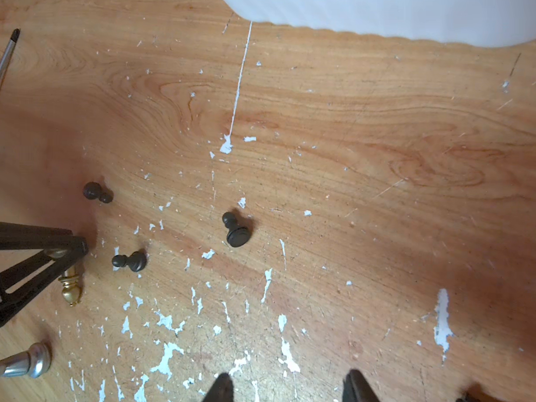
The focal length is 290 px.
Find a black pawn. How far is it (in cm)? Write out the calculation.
Location: (239, 232)
Endpoints: (222, 219), (245, 243)
Size in the image = √((245 - 222)² + (243 - 219)²) = 33 px
Physical size ≈ 2.3 cm
Distance from the camera = focal length × physical size / size in the image = 290 × 2.3 / 33 = 20.2 cm
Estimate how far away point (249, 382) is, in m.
0.192
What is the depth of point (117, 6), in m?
0.302
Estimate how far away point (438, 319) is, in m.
0.151
